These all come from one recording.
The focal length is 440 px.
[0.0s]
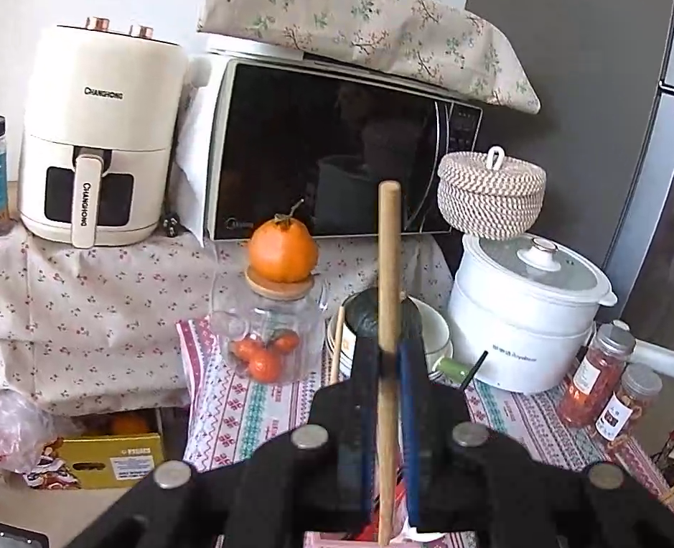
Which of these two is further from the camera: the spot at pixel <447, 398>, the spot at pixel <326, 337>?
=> spot at pixel <326, 337>
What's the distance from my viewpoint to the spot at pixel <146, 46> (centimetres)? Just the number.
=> 47.4
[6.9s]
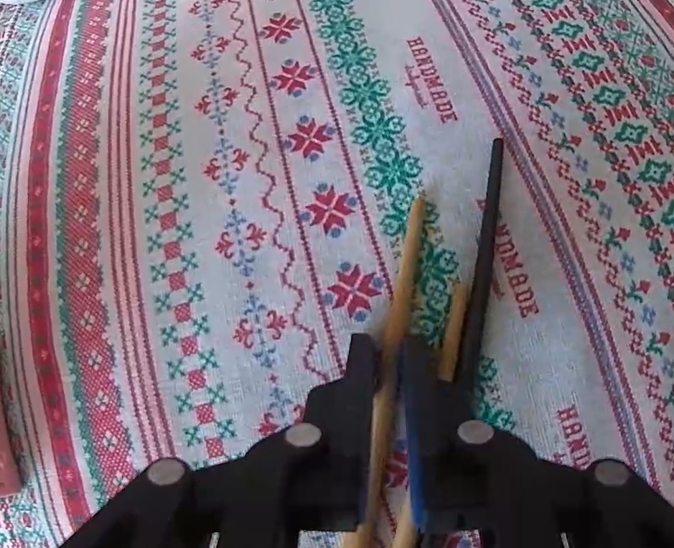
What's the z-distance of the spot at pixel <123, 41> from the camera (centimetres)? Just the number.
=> 17.7
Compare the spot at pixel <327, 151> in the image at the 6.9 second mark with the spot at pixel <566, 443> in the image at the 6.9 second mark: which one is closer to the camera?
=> spot at pixel <566, 443> in the image at the 6.9 second mark
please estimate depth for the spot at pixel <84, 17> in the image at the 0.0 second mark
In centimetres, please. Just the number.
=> 57.6
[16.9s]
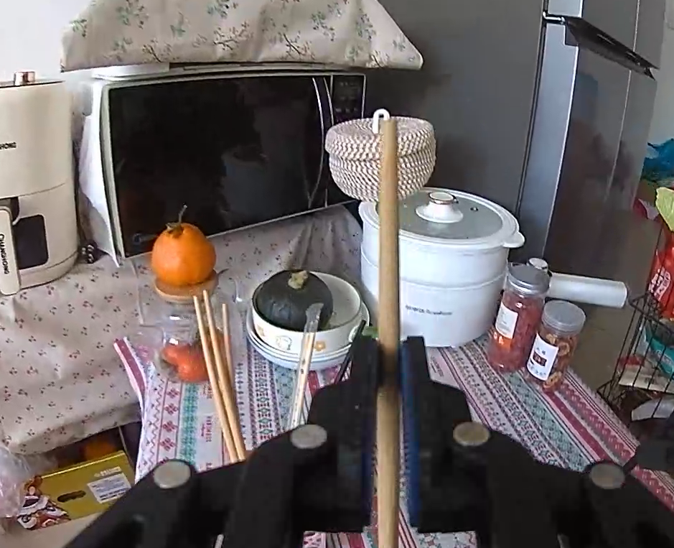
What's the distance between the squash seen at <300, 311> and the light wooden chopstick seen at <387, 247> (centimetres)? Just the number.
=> 42.2
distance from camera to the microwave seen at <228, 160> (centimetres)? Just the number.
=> 63.5
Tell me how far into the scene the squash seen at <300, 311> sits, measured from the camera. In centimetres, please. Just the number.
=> 55.7
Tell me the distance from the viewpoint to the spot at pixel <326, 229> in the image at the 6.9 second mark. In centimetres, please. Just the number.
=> 14.0
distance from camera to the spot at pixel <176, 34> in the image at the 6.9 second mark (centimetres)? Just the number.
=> 17.2
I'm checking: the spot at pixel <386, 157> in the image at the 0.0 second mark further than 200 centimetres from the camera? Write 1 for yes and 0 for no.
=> 0
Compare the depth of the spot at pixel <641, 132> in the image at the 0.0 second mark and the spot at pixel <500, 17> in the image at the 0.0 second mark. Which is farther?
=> spot at pixel <500, 17> in the image at the 0.0 second mark
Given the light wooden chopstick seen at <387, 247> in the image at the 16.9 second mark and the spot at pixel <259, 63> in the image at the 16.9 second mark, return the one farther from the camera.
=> spot at pixel <259, 63> in the image at the 16.9 second mark
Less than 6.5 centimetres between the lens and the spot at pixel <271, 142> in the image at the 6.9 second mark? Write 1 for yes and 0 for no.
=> 0
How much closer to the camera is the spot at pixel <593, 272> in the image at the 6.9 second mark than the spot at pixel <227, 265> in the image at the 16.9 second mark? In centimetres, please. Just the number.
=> 62.1
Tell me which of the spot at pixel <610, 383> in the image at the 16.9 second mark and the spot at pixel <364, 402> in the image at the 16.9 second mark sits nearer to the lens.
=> spot at pixel <364, 402> in the image at the 16.9 second mark
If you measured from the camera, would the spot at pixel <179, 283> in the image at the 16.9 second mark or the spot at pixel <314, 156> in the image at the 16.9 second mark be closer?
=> spot at pixel <179, 283> in the image at the 16.9 second mark
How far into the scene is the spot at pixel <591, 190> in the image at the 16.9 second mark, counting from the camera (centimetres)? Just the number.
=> 83.9
